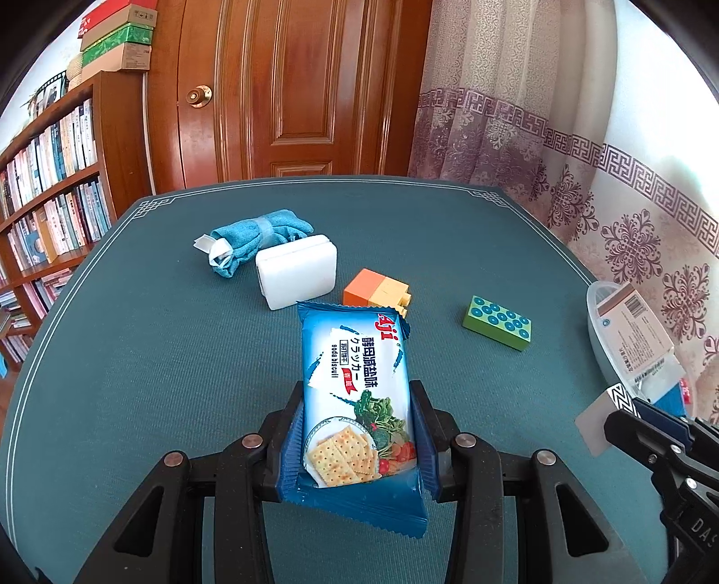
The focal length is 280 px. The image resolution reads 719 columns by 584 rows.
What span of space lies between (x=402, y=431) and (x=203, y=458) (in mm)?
73

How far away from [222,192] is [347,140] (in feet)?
1.647

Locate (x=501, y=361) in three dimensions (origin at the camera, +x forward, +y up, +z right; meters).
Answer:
(0.200, -0.037, 0.112)

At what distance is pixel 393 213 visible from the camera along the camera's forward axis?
0.362 metres

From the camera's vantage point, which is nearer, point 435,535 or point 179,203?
point 435,535

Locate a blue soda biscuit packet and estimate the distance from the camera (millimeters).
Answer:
(355,382), 109 millimeters

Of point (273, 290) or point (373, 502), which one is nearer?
point (373, 502)

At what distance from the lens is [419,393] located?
10.8 centimetres

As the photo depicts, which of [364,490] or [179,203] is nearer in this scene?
[364,490]

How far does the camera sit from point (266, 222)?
24.1 centimetres

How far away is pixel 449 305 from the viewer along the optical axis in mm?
241

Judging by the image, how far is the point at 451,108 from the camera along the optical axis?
1.410 feet

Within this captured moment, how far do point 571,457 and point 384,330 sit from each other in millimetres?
173

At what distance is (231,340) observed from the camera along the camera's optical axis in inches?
7.53

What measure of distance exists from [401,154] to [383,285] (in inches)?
30.37

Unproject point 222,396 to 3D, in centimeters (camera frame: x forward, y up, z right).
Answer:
(15.9, -5.3, -9.1)

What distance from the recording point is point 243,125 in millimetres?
607

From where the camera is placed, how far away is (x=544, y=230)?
1.348 ft
